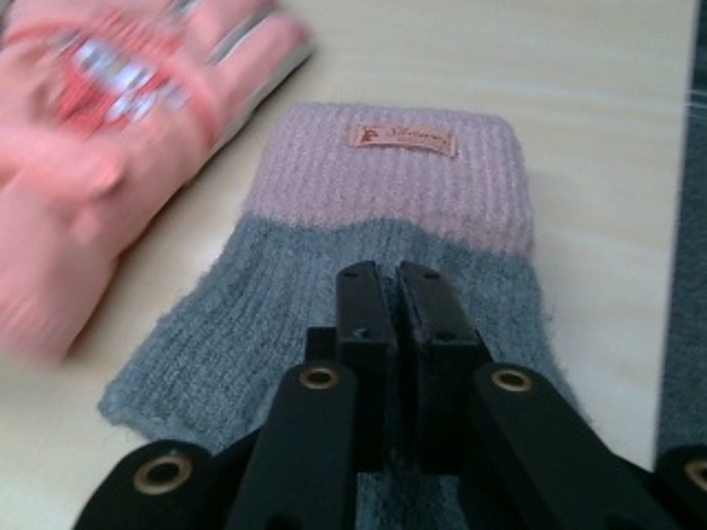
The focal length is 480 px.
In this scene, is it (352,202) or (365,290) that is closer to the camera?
(365,290)

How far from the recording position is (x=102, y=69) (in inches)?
6.95

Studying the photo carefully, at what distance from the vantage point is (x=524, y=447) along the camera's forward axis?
0.056 metres

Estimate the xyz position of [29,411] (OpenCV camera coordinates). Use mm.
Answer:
(-107, 49, 155)

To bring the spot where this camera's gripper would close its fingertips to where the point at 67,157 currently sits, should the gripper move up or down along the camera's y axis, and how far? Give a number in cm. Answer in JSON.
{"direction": "up", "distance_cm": 4.2}

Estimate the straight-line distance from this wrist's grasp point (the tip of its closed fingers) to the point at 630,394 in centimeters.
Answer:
9.3

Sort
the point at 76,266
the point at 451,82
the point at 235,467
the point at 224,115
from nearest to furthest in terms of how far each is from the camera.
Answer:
the point at 235,467
the point at 76,266
the point at 224,115
the point at 451,82

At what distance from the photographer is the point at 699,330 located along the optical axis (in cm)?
79.1

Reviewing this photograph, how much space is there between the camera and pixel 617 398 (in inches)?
5.81

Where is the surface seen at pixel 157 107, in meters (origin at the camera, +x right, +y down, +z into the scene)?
(-0.073, -0.059, 0.177)

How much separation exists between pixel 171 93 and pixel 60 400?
117 millimetres

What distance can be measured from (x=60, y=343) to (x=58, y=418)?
2.4 centimetres

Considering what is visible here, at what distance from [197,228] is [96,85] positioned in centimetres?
6.5

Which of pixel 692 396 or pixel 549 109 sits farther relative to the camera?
pixel 692 396

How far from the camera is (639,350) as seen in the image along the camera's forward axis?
0.154m

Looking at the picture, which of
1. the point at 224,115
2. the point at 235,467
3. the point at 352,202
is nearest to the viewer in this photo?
the point at 235,467

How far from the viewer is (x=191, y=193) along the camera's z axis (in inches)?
7.69

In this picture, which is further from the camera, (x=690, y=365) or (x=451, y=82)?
(x=690, y=365)

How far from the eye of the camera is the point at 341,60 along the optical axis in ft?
0.750

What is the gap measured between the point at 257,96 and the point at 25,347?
129 millimetres

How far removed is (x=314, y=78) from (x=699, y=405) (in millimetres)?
802

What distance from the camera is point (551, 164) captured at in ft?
0.628

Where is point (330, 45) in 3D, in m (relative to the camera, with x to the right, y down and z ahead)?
(-0.012, -0.108, 0.234)

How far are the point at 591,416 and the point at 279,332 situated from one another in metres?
0.099

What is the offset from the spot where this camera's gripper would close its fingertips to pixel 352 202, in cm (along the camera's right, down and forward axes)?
(-0.6, -2.4, 2.5)

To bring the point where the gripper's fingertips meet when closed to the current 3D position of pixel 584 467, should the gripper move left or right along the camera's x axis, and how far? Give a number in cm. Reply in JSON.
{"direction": "right", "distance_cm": 2.0}

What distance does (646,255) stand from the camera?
170mm
